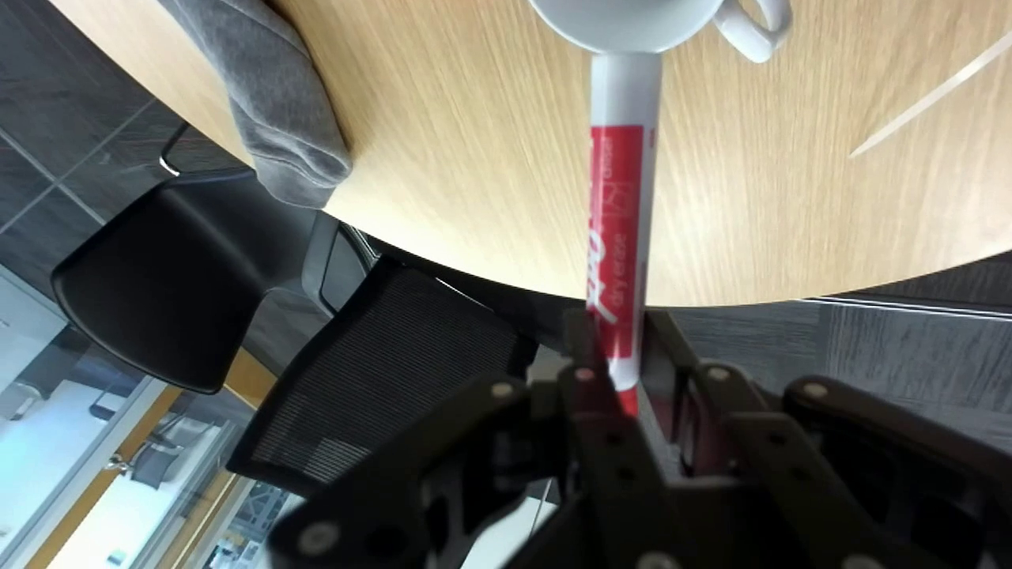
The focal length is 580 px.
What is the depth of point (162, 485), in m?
4.468
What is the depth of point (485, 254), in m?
0.604
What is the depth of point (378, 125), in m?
0.504
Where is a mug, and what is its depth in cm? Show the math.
Pixel: (613, 26)
Edge pixels: (556, 31), (787, 31)
Apparent span = 787 − 556 = 231 px
Real span ≈ 10.1 cm
Depth = focal length × real span ÷ apparent span = 580 × 10.1 ÷ 231 = 25.4 cm
